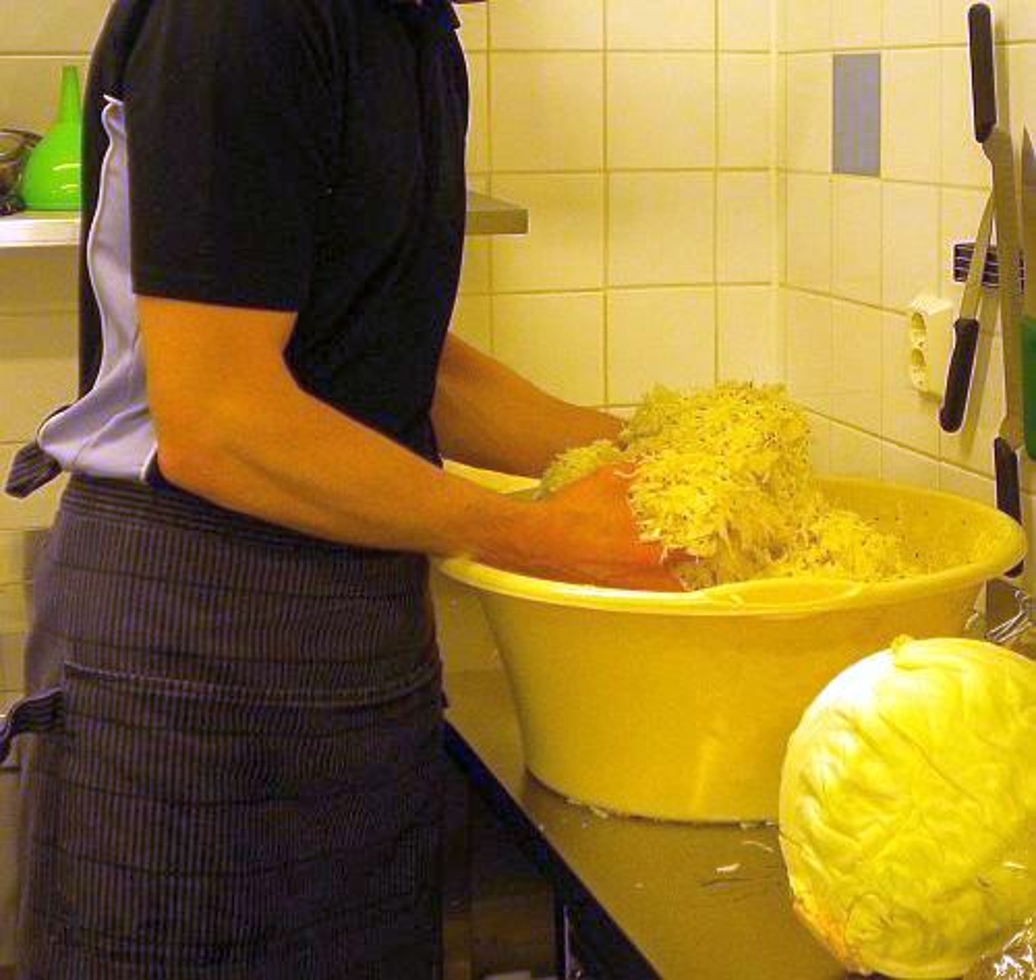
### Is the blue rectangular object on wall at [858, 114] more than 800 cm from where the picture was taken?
no

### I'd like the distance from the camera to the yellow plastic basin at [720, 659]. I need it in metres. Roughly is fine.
2.52 m, roughly.

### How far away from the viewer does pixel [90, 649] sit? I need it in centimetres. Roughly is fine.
Maybe 259 cm.

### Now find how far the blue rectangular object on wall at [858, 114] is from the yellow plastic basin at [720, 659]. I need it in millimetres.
Somewhere around 1251 mm.

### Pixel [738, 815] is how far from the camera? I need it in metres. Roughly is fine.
Around 2.61 m.

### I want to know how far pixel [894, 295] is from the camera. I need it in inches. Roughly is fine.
Looks like 137 in.

